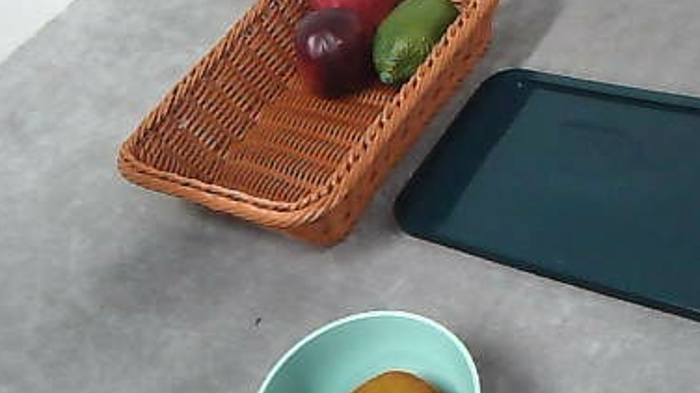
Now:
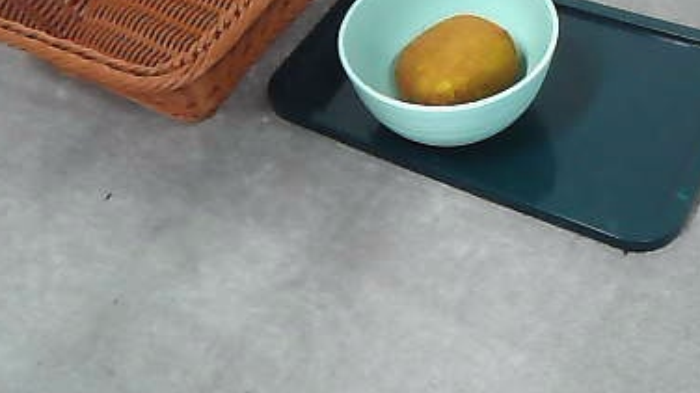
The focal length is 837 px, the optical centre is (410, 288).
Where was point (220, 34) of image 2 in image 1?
[351, 166]
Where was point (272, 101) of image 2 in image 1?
[399, 219]
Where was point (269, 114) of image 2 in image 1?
[397, 232]
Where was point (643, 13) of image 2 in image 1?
out of view
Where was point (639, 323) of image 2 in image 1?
out of view
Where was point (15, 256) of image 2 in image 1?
[179, 382]
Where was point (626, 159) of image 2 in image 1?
out of view
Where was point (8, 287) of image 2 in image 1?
out of view
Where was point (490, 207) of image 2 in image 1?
[618, 305]
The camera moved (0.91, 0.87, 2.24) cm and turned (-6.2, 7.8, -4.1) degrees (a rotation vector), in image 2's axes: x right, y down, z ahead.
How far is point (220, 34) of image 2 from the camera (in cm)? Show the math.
In image 1: (351, 166)
Lens distortion: small
With the camera's turn undone = (351, 166) rotated by (6.2, -7.8, 4.1) degrees = (245, 60)
Disparity in y = 60 - 34 = 26 px
Pixels from centre = 60 - 288 = -228 px
Depth = (focal length * move down - pixels from centre * move ahead) / disparity = (837 * 0.87 - (-228) * 2.24) / 26 = (728.19 - (-510.72)) / 26 = 1238.91 / 26 = 47.7 cm
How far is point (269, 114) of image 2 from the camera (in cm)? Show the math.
In image 1: (397, 232)
Lens distortion: small
With the camera's turn undone = (397, 232) rotated by (6.2, -7.8, 4.1) degrees = (289, 134)
Disparity in x = 289 - 269 = 20 px
Pixels from centre = 289 - 410 = -121 px
Depth = (focal length * move right - pixels from centre * move ahead) / disparity = (837 * 0.91 - (-121) * 2.24) / 20 = (761.67 - (-271.04)) / 20 = 1032.71 / 20 = 51.6 cm
